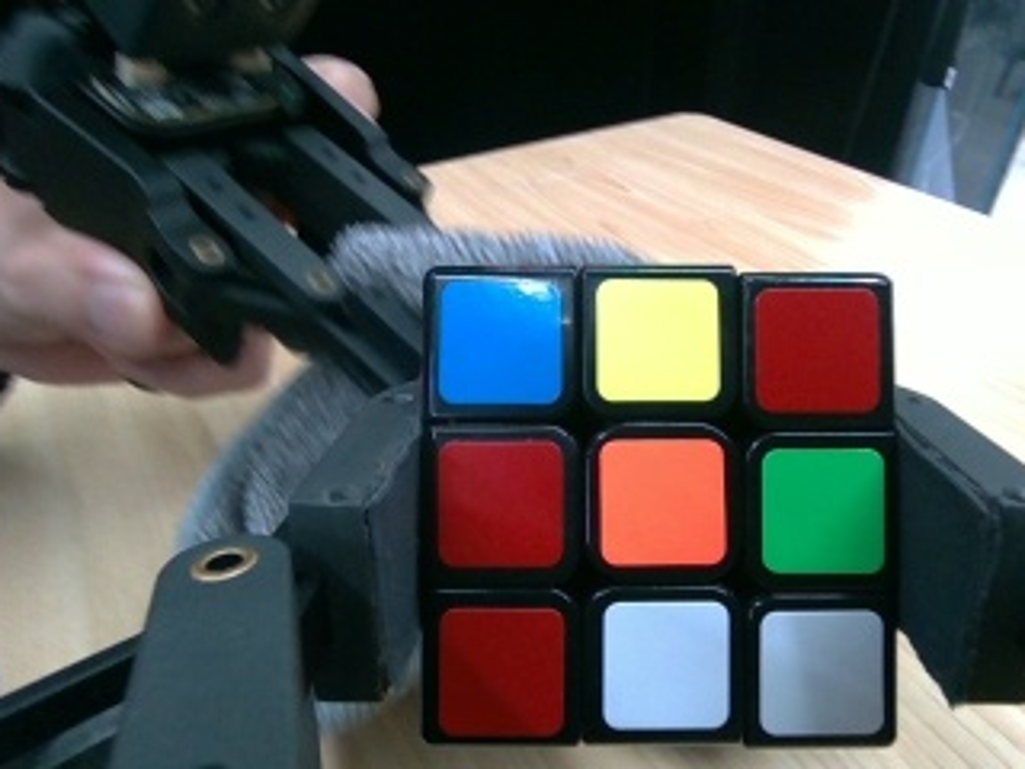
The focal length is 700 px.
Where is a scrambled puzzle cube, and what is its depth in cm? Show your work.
Position in the image: (658, 507)
Endpoints: (424, 506), (895, 506)
Size in the image = 895 − 424 = 471 px
Real size ≈ 5.7 cm
Depth = focal length × real size / size in the image = 700 × 5.7 / 471 = 8.5 cm
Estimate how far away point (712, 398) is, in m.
0.084
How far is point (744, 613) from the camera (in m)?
0.086
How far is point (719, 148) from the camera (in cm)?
60.9
